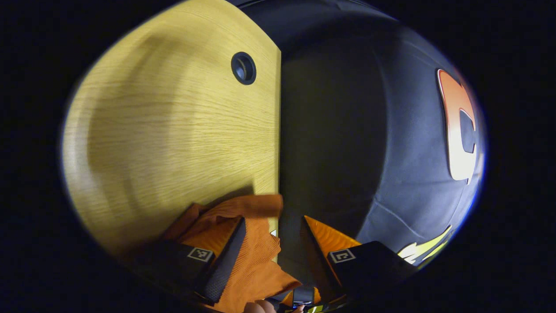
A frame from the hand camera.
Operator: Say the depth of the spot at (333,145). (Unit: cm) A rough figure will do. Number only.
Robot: 20
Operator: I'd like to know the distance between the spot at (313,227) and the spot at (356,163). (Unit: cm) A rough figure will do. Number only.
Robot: 14
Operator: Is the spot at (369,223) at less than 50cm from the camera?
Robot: yes
